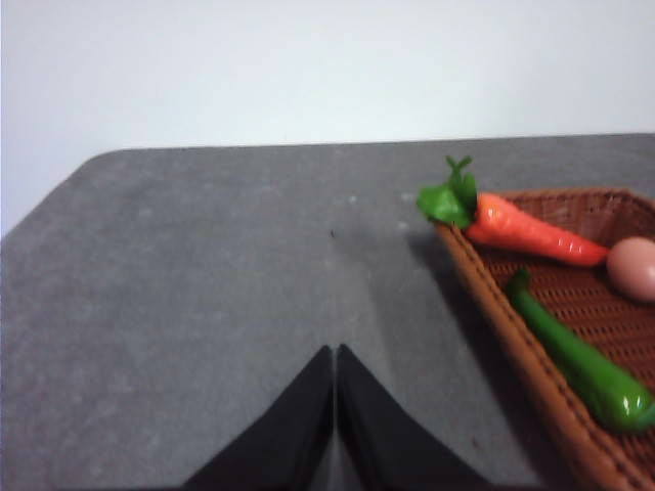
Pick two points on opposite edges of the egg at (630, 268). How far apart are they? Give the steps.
Physical size ≈ 4.9 cm
Endpoints: (630, 237), (630, 297)
Size in the image = 297 - 237 = 60 px
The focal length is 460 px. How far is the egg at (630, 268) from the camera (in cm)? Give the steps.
Depth = focal length * physical size / size in the image = 460 * 4.9 / 60 = 37.6 cm
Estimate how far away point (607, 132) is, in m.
0.767
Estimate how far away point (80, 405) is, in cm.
31.0
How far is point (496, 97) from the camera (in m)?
0.727
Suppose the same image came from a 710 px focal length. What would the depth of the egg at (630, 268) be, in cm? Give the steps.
Depth = focal length * physical size / size in the image = 710 * 4.9 / 60 = 58.0 cm
